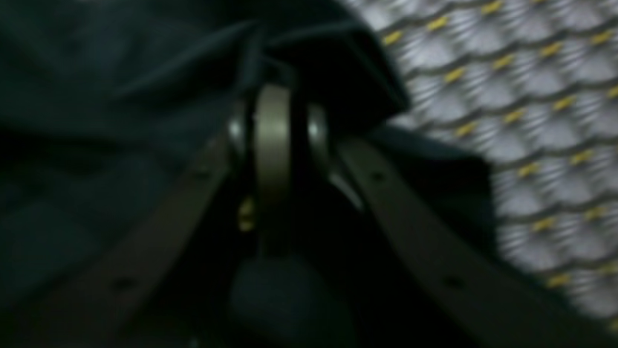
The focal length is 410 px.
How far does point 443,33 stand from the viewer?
0.670 ft

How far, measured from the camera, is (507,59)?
0.681ft

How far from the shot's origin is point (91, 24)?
176mm

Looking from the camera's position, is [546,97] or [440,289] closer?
[440,289]

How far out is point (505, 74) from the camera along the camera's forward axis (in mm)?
208

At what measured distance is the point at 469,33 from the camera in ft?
0.673

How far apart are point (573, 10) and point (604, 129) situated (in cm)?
6.3

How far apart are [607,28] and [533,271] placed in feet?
0.429

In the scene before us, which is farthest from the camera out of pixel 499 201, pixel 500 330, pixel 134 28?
pixel 499 201

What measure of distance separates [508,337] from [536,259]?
0.192m

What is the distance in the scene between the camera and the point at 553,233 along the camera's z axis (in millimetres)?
217

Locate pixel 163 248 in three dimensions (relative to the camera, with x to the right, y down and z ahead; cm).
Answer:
(-2.3, 1.1, 6.4)

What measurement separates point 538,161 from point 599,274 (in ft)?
0.217

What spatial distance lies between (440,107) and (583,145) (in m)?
0.077

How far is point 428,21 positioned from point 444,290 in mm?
178

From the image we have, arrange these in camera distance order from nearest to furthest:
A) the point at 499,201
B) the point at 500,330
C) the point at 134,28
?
the point at 500,330
the point at 134,28
the point at 499,201

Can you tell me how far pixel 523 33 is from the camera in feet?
0.680

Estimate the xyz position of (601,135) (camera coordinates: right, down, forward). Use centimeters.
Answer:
(15.0, -2.0, 21.4)

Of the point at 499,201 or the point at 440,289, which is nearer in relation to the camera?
the point at 440,289

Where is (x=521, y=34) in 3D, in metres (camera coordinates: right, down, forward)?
(0.108, -0.072, 0.207)

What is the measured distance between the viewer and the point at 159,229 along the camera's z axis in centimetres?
6.8

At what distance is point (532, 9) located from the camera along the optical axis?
0.207 m
